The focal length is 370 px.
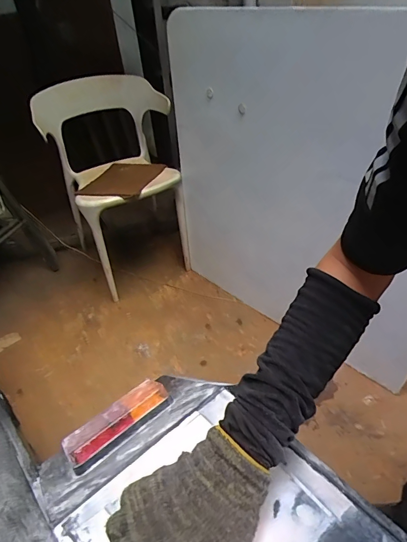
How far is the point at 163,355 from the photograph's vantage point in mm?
1297

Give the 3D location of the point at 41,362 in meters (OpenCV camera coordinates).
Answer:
(-0.569, 0.321, 1.301)

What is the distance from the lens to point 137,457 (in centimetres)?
41.3

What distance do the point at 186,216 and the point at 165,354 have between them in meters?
0.550

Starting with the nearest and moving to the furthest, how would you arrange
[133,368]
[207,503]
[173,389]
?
1. [207,503]
2. [173,389]
3. [133,368]

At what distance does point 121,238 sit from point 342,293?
150.2 cm

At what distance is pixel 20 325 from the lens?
1.437 metres

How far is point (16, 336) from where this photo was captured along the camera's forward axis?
4.626 feet

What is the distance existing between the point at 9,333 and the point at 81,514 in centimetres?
121.2

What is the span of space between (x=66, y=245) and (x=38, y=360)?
67.3 centimetres

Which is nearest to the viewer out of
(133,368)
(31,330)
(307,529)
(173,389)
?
(307,529)

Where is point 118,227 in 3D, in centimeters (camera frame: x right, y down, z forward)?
(-39.8, -20.6, 174.5)

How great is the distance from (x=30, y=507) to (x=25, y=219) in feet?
4.486

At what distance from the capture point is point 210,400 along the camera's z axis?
0.459 metres

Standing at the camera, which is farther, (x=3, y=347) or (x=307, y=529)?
(x=3, y=347)

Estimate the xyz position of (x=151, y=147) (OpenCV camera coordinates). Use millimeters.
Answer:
(-319, -756, 2264)

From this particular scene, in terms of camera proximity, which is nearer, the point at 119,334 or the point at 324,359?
the point at 324,359

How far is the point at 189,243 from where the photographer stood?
156.5cm

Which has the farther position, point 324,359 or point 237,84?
point 237,84

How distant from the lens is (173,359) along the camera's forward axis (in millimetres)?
1257

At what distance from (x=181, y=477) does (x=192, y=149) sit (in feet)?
3.755

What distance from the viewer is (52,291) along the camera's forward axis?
162.6cm

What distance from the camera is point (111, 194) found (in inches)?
50.38
